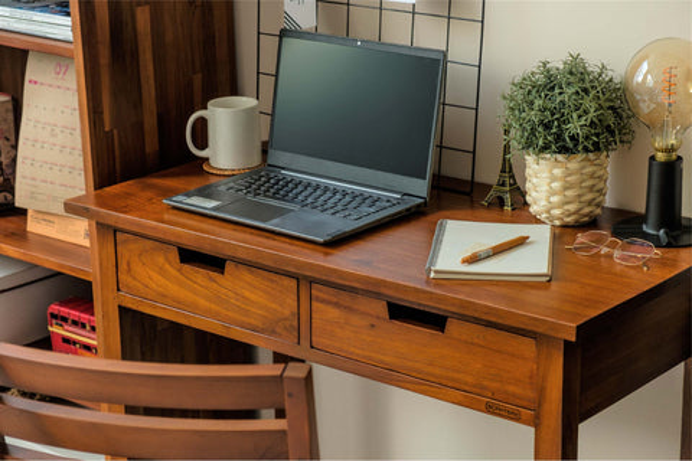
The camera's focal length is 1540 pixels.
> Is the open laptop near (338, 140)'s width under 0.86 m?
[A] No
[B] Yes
B
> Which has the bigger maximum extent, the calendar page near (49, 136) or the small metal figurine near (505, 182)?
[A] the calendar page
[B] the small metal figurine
A
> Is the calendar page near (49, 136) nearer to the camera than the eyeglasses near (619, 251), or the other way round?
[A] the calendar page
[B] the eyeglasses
B
